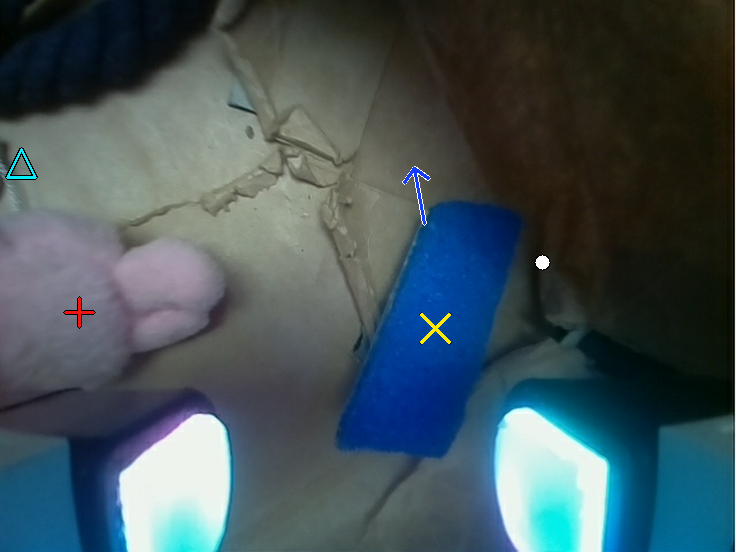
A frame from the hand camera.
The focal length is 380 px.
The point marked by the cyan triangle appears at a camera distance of 9.0 cm.
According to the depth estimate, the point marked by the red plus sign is 7.2 cm from the camera.
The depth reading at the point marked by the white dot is 11.7 cm.
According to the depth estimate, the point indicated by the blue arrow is 11.6 cm from the camera.
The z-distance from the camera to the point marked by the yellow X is 9.7 cm.
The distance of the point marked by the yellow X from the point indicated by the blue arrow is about 5.0 cm.
